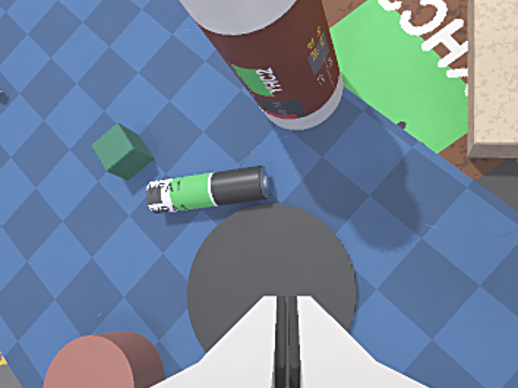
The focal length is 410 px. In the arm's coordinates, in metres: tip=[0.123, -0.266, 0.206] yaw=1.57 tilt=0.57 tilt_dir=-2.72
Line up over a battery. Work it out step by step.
Battery: at (208, 189)
Spot straight below the gripper: (345, 304)
Offset right in the picture ≈ -0.067 m
Offset up in the picture ≈ 0.059 m
Picture right, in the arm's axes = (cos(yaw), sin(yaw)) = (cos(1.57), sin(1.57)) = (0.001, 1.000)
Picture up, in the arm's axes = (-sin(yaw), cos(yaw)) = (-1.000, 0.001)
Move = offset right × picture right + offset up × picture up = -0.067 × (0.001, 1.000) + 0.059 × (-1.000, 0.001) = (-0.059, -0.067) m
Goal = tip + move = (0.123, -0.266) + (-0.059, -0.067) = (0.064, -0.333) m
Distance to move = √((-0.059)² + (-0.067)²) = 0.089 m
Lined up before moving (within 0.02 m)? 0.089 ≥ 0.02, so no
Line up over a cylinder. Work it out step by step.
Cylinder: at (97, 377)
Spot straight below the gripper: (345, 304)
Offset right in the picture ≈ -0.118 m
Offset up in the picture ≈ -0.033 m
Picture right, in the arm's axes = (cos(yaw), sin(yaw)) = (cos(1.57), sin(1.57)) = (0.001, 1.000)
Picture up, in the arm's axes = (-sin(yaw), cos(yaw)) = (-1.000, 0.001)
Move = offset right × picture right + offset up × picture up = -0.118 × (0.001, 1.000) + (-0.033) × (-1.000, 0.001) = (0.033, -0.118) m
Goal = tip + move = (0.123, -0.266) + (0.033, -0.118) = (0.156, -0.384) m
Distance to move = √(0.033² + (-0.118)²) = 0.123 m
Lined up before moving (within 0.02 m)? 0.123 ≥ 0.02, so no
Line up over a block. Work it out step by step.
Block: at (122, 153)
Spot straight below the gripper: (345, 304)
Offset right in the picture ≈ -0.119 m
Offset up in the picture ≈ 0.083 m
Picture right, in the arm's axes = (cos(yaw), sin(yaw)) = (cos(1.57), sin(1.57)) = (0.001, 1.000)
Picture up, in the arm's axes = (-sin(yaw), cos(yaw)) = (-1.000, 0.001)
Move = offset right × picture right + offset up × picture up = -0.119 × (0.001, 1.000) + 0.083 × (-1.000, 0.001) = (-0.083, -0.119) m
Goal = tip + move = (0.123, -0.266) + (-0.083, -0.119) = (0.040, -0.385) m
Distance to move = √((-0.083)² + (-0.119)²) = 0.145 m
Lined up before moving (within 0.02 m)? 0.145 ≥ 0.02, so no
